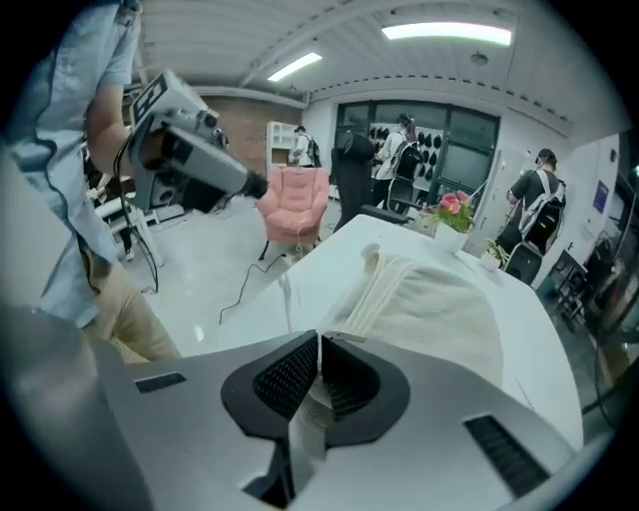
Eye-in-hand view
In this picture, how far from the camera is the towel at 429,299? Give it in centimeters. Roughly is fine. Digits only.
19
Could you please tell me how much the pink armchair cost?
Sorry, the photo can't show that.
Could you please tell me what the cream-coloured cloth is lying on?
The cream-coloured cloth is lying on the white table.
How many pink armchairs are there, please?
One.
What's the depth to pixel 240,175? Give it in centimeters. Roughly is fine. Digits only.
11
